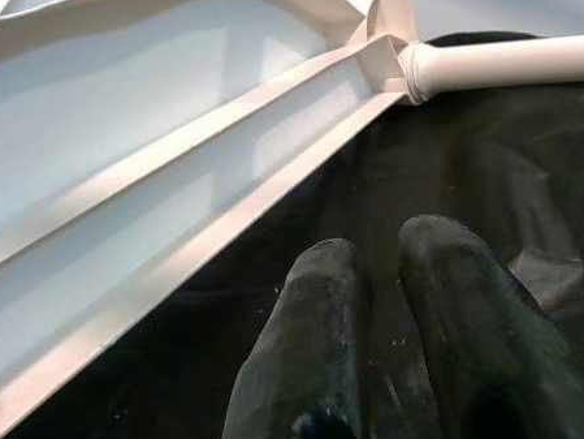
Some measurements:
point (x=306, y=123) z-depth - 26.9 centimeters
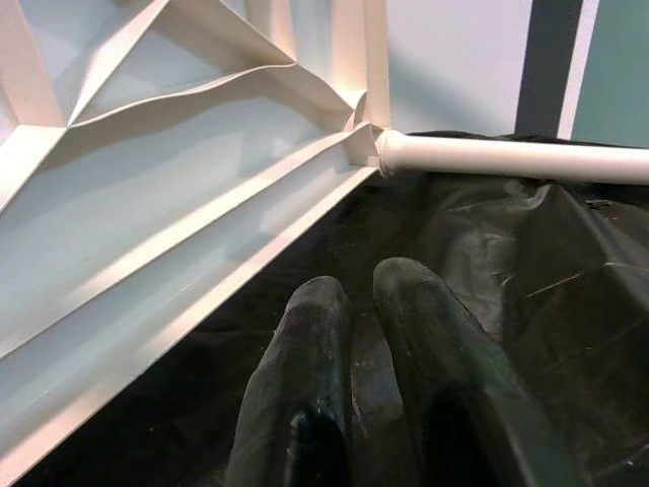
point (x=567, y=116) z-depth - 60.5 centimeters
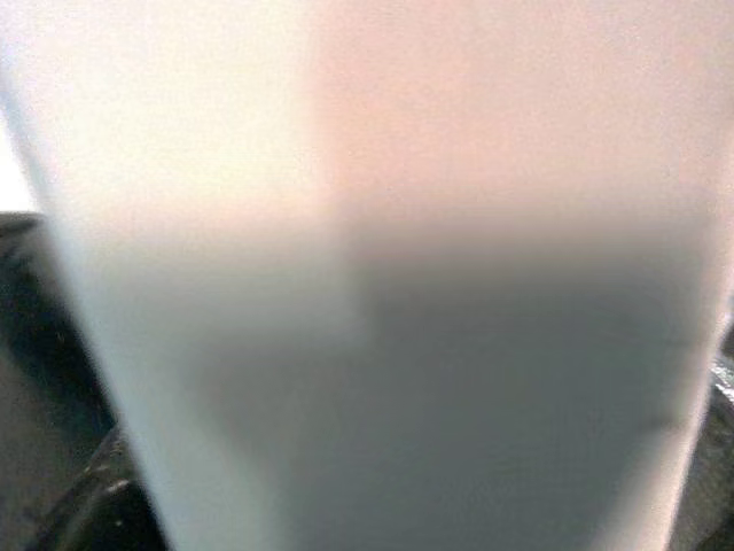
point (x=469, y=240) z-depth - 7.3 centimeters
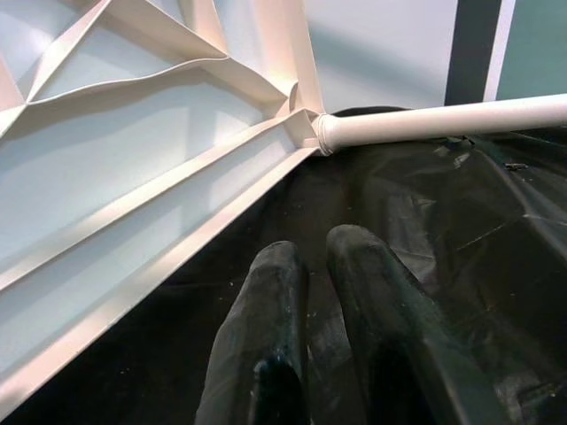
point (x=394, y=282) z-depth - 6.8 centimeters
